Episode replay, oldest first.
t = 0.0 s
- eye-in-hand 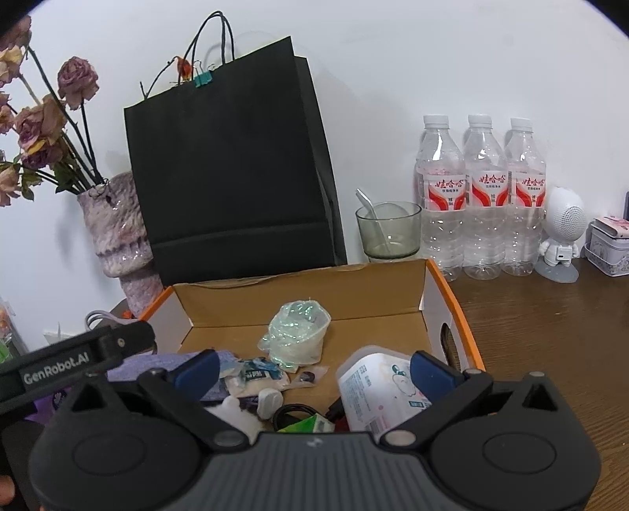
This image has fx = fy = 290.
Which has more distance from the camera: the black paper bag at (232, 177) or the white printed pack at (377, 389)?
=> the black paper bag
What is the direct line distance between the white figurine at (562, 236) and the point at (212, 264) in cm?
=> ~49.2 centimeters
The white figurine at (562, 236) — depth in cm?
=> ~30.5 centimeters
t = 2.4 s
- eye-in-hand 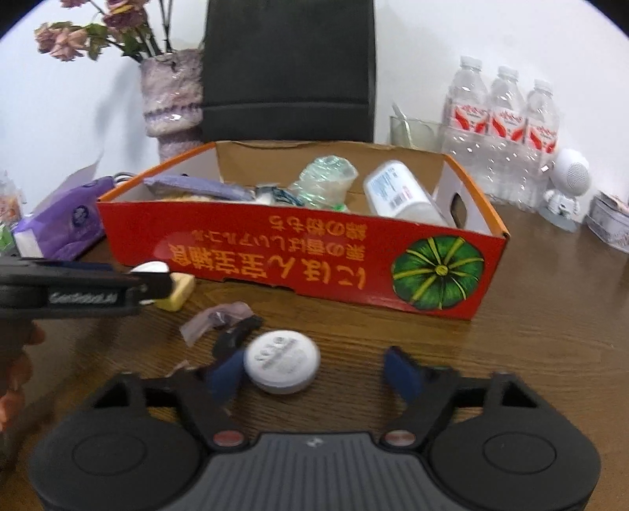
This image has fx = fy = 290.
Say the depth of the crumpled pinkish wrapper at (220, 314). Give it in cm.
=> ~18.3 centimeters
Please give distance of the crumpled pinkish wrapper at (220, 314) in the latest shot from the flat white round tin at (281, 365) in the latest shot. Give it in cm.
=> ~5.9 centimeters
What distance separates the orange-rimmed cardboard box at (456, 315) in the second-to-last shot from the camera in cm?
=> ~21.4 centimeters
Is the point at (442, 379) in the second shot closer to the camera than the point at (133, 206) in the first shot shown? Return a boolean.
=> true
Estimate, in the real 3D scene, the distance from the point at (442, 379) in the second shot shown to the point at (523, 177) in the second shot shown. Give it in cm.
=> ~45.0 centimeters
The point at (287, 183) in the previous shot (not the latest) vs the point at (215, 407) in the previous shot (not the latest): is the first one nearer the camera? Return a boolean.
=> false
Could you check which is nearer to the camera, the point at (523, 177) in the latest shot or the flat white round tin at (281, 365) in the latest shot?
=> the flat white round tin at (281, 365) in the latest shot
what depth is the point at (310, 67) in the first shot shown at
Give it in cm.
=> ~31.6 centimeters
